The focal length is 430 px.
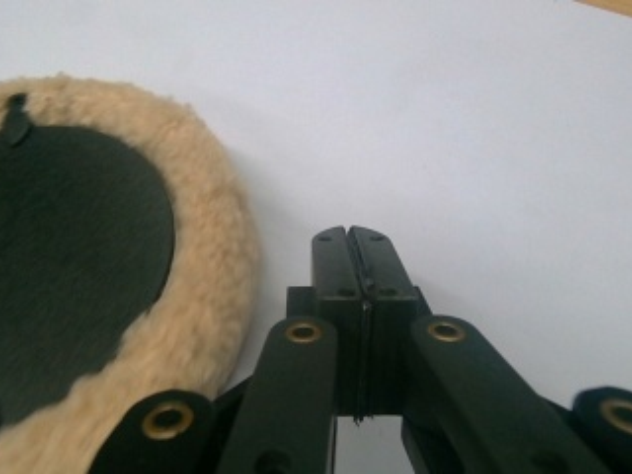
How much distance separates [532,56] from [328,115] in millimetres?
103

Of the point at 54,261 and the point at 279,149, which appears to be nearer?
the point at 54,261

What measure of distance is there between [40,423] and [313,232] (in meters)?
0.091

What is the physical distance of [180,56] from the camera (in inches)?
7.53

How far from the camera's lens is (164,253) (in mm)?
98

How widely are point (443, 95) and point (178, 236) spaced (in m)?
0.133

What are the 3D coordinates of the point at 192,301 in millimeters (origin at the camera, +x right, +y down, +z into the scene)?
(-26, 14, 91)

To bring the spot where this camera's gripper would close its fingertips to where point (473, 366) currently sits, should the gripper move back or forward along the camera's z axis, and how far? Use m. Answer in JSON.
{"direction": "back", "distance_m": 0.051}

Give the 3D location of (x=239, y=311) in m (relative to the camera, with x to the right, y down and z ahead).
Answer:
(-0.017, 0.016, 0.094)

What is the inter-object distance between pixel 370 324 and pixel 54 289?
7.1 centimetres

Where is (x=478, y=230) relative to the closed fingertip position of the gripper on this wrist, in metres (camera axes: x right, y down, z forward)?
(0.049, -0.009, 0.035)

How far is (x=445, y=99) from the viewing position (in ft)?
0.594

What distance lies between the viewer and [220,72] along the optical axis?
18.6 centimetres

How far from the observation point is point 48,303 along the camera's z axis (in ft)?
0.304

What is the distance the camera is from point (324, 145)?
0.166 metres

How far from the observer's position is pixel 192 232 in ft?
0.331

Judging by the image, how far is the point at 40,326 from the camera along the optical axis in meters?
0.090

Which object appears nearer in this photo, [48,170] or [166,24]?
[48,170]

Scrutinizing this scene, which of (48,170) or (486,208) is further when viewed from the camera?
(486,208)

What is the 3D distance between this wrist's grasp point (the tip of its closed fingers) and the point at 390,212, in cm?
4.5

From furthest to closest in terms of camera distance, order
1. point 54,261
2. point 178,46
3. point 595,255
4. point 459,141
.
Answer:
point 178,46 > point 459,141 > point 595,255 > point 54,261

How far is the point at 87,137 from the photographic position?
0.130 m

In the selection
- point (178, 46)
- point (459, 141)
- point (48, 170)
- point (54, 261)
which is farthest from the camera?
point (178, 46)

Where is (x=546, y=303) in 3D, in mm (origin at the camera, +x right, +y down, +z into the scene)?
(72, 21, 135)

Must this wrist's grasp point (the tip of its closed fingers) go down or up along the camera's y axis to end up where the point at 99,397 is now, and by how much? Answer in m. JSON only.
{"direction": "down", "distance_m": 0.025}

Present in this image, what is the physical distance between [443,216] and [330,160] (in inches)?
1.80
